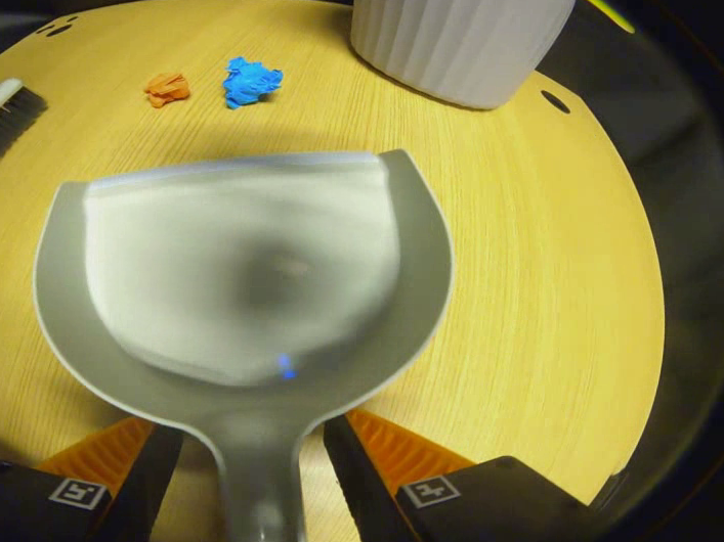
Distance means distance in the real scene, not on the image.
How far is pixel (514, 268) from pixel (30, 122)?
16.8 in.

From this vantage point, how far off is pixel (90, 80)?
7.1 in.

In this picture, how far from the camera is pixel (311, 148)?
8.1 in.

depth from camera for pixel (30, 122)
5.8 in.

How far would I have to move to get from pixel (371, 273) to pixel (90, 80) in a straight line?
12.8 in.

